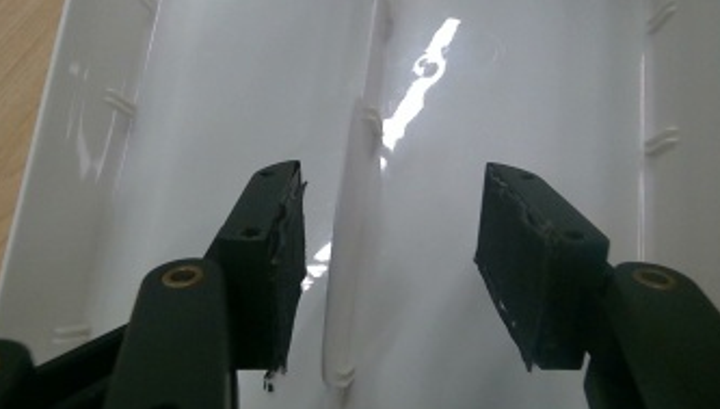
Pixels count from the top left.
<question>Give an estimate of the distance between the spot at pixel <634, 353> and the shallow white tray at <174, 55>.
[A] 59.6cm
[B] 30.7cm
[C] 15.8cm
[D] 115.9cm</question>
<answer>C</answer>
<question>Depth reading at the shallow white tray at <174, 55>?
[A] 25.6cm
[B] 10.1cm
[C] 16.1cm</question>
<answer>C</answer>
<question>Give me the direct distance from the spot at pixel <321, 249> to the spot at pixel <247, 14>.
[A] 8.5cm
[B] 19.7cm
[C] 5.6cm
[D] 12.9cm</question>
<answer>A</answer>
